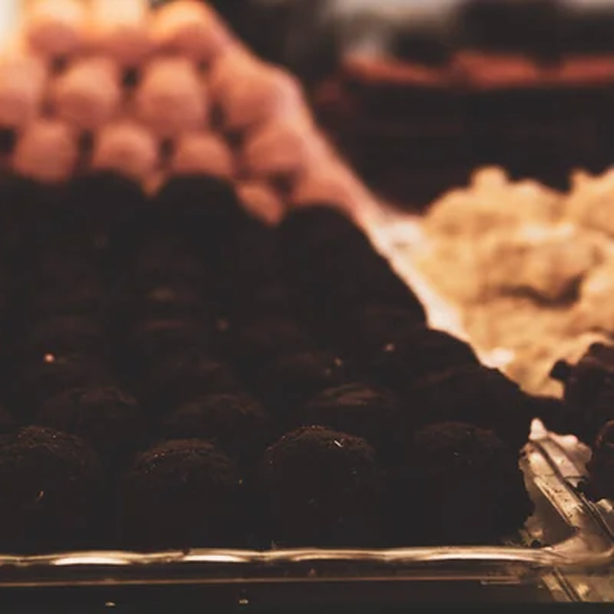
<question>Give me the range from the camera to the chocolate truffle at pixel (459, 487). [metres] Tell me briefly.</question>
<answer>About 0.408 m.</answer>
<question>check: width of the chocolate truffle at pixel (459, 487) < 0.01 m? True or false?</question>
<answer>false</answer>
